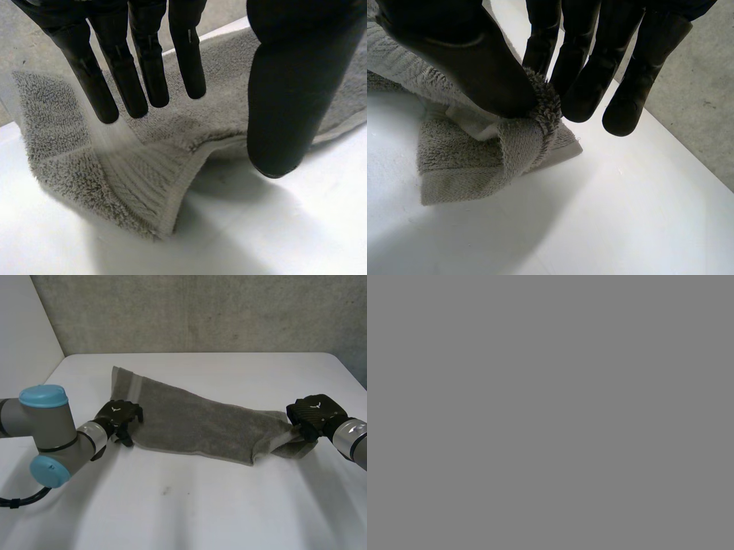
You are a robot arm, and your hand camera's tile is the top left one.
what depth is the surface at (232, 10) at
~735 mm

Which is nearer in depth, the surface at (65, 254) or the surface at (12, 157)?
the surface at (65, 254)

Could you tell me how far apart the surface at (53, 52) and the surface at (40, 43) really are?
~28 mm

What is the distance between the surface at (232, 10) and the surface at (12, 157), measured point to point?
~734 mm

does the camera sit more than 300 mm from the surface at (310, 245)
no

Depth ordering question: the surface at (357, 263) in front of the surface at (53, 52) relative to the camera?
yes

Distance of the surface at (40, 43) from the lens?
~482 mm

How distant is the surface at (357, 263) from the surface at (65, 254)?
~240 mm

